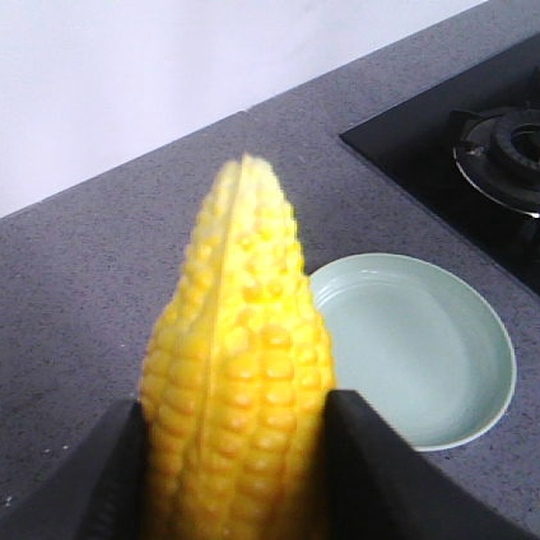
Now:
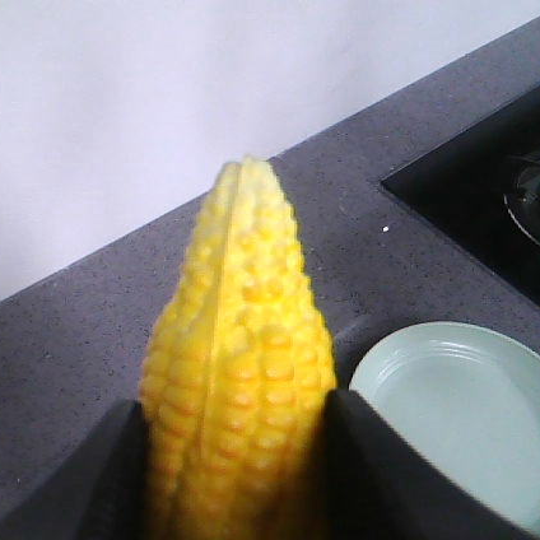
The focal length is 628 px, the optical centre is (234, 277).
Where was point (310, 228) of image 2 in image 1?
hidden
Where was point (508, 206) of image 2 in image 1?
[457, 159]
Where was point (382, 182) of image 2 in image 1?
[341, 136]
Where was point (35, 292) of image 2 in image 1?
[10, 221]
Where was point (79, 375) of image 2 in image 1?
[45, 292]
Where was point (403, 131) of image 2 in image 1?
[365, 92]
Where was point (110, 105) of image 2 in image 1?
[75, 43]
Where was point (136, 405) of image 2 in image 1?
on the gripper
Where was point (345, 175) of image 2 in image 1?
[307, 129]
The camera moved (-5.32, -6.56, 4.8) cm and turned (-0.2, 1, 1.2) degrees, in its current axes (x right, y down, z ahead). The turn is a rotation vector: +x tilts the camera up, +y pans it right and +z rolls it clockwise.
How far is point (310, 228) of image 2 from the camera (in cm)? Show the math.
Same point in image 1: hidden, so can't triangulate
Estimated depth: about 64.1 cm
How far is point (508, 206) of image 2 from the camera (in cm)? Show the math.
Same point in image 1: (457, 159)
Lens distortion: small
Corrected for the turn = (457, 159) rotated by (0.2, -1, -1.2) degrees = (442, 153)
Disparity in x = 442 - 508 = -66 px
Pixels from centre = 442 - 234 = 208 px
Depth = (focal length * move right - pixels from centre * move ahead) / disparity = (628 * (-5.32) - 208 * 4.8) / (-66) = (-3340.96 - 998.4) / (-66) = -4339.36 / (-66) = 65.7 cm
